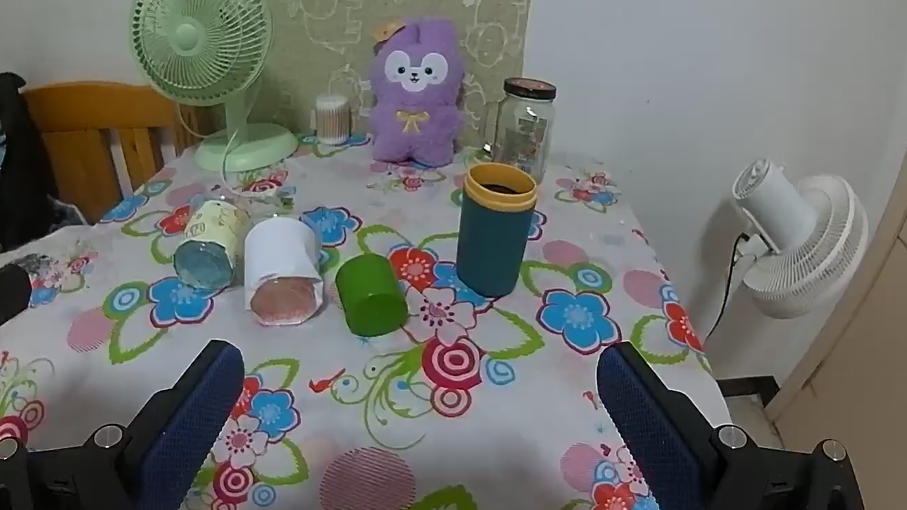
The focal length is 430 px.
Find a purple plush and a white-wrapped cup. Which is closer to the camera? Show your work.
Purple plush: at (417, 72), depth ≈ 57.9 cm
White-wrapped cup: at (283, 283), depth ≈ 31.6 cm
Depths: 31.6 < 57.9
Closer to the camera: white-wrapped cup
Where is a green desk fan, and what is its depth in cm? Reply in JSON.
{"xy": [202, 28], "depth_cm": 43.9}
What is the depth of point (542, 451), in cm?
24.6
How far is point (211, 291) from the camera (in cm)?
36.4
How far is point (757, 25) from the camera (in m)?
0.525
